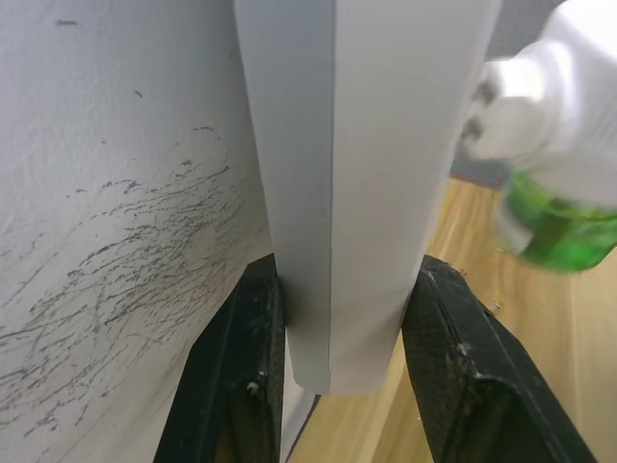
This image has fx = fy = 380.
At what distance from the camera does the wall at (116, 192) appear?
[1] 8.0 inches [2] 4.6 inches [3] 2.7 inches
[3] 2.7 inches
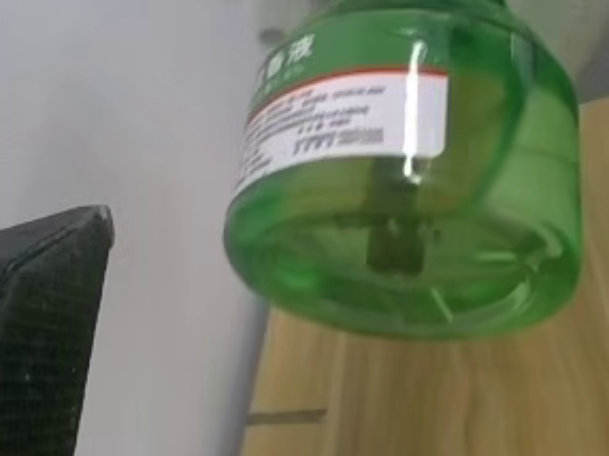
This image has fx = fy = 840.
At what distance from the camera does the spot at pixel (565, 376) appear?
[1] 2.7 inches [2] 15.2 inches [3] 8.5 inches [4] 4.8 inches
[2] 15.2 inches
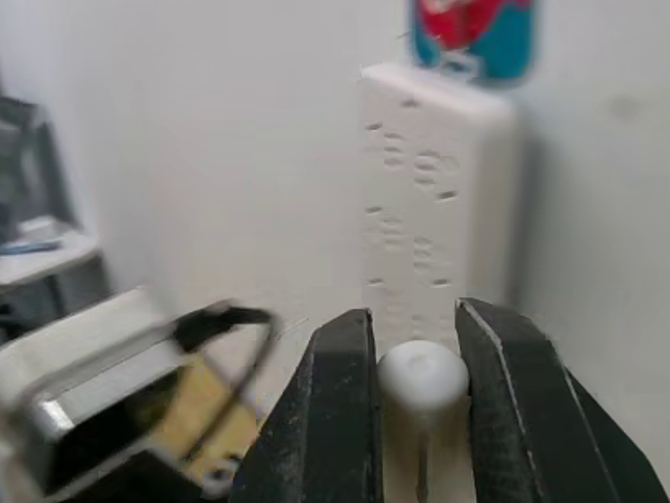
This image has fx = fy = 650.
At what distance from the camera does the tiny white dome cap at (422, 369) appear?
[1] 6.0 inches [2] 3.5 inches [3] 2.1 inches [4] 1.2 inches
[2] 3.5 inches
